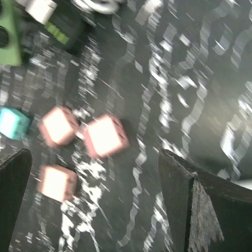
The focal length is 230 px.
Question: The loose pink adapters located at column 105, row 137 closer than 0.27 m to the fingertips? Reply YES or NO.
Answer: YES.

